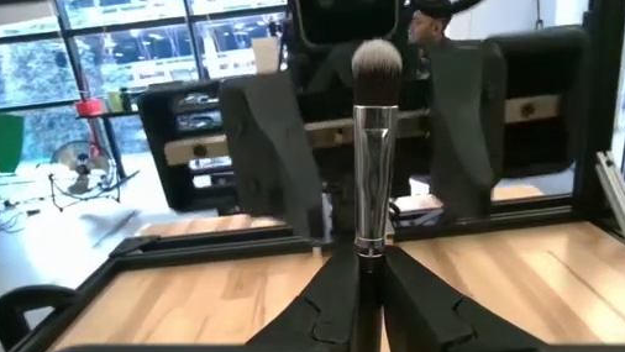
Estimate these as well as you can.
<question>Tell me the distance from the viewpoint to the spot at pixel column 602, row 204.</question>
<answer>55.7 centimeters.</answer>
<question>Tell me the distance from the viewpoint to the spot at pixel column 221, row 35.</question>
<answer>387.0 centimeters.</answer>
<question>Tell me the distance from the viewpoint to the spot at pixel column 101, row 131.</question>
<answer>394.5 centimeters.</answer>
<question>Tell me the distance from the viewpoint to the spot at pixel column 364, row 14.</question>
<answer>17.0 centimeters.</answer>
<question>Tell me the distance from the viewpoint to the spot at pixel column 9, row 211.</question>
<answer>371.3 centimeters.</answer>
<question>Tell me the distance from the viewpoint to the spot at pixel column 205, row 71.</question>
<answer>394.4 centimeters.</answer>
